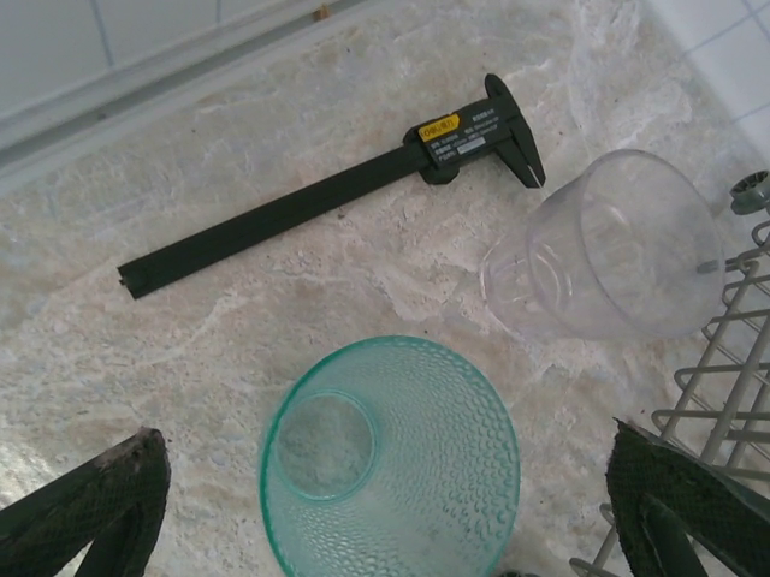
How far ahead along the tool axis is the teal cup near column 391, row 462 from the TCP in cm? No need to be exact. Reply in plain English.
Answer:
Looking down the gripper's axis, the fingertips are behind the teal cup near column 391, row 462 by 8 cm.
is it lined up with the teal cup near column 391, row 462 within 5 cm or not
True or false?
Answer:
false
